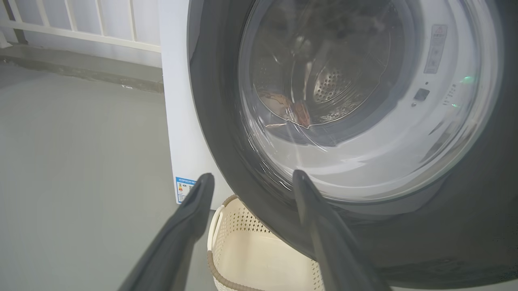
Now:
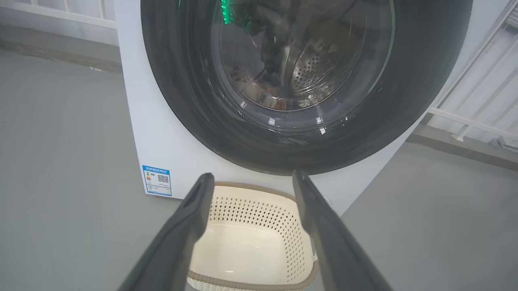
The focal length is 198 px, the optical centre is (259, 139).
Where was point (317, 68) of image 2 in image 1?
[338, 81]
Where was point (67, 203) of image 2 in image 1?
[105, 211]
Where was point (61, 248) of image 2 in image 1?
[100, 254]
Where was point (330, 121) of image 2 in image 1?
[355, 134]
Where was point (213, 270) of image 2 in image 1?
[241, 279]
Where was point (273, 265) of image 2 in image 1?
[299, 276]
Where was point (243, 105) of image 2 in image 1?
[266, 118]
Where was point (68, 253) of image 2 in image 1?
[107, 258]
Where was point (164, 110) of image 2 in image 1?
[197, 126]
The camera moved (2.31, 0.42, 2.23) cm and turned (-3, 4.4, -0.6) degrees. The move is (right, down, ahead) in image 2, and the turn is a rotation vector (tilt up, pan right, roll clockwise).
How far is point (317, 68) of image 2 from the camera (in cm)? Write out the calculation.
Match in image 1: (338, 81)
Lens distortion: small
With the camera's turn undone = (338, 81) rotated by (3, -4.4, 0.6) degrees = (323, 72)
Parallax in x = 323 - 317 = 6 px, too small to triangulate
Depth by eye ≈ 36.0 cm
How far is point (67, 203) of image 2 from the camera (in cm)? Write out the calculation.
Match in image 1: (105, 211)
Lens distortion: too large to triangulate
Depth by eye ≈ 45.5 cm
